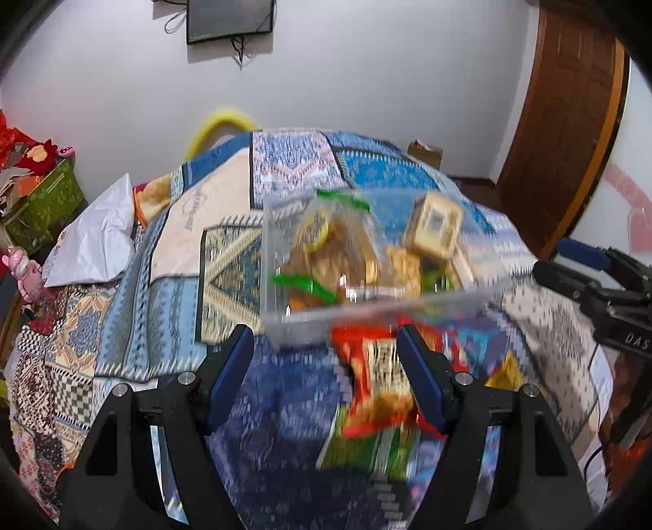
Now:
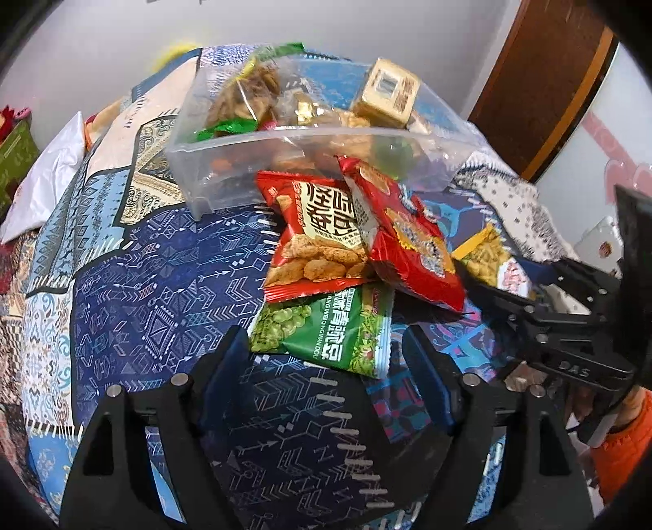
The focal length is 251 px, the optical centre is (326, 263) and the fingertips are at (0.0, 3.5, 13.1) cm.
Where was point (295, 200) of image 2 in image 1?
[365, 363]
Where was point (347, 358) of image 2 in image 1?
[389, 469]
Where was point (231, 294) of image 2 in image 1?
[314, 422]
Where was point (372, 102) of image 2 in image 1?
[423, 244]
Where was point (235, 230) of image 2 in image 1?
[313, 368]
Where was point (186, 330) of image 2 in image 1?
[281, 445]
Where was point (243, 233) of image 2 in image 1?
[320, 372]
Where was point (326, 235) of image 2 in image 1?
[385, 388]
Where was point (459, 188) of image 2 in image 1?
[491, 307]
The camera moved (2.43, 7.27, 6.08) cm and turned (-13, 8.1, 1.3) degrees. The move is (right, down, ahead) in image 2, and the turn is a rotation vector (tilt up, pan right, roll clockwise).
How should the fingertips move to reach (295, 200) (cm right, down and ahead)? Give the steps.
In image 1: (365, 363)
Lens distortion: too large to triangulate
Depth by eye ≈ 14.5 cm
Right of the camera = (x − centre x) × depth / focal length = (295 − 326) × 14.5 / 251 = -1.8 cm
Down from the camera = (y − centre y) × depth / focal length = (200 − 263) × 14.5 / 251 = -3.6 cm
Offset = (right, down, depth) − fingertips = (-1.8, -3.6, 14.5) − (0.0, 3.5, 13.1) = (-1.8, -7.1, 1.4) cm
Between the fingers? no
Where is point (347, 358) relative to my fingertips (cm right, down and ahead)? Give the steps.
In image 1: (389, 469)
Lens distortion: too large to triangulate
Depth by eye ≈ 12.4 cm
Right of the camera ≈ 1.1 cm
Down from the camera ≈ 4.9 cm
Offset = (right, down, depth) − fingertips = (1.1, 4.9, 12.4) − (0.0, 3.5, 13.1) = (1.1, 1.4, -0.7) cm
Between the fingers? maybe
